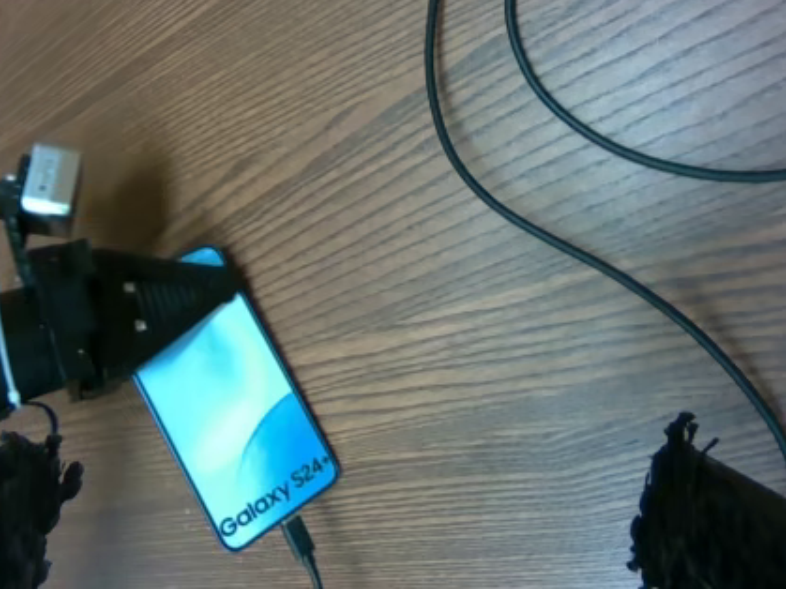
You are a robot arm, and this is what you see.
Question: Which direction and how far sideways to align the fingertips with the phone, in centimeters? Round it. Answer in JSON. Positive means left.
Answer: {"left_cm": 7}

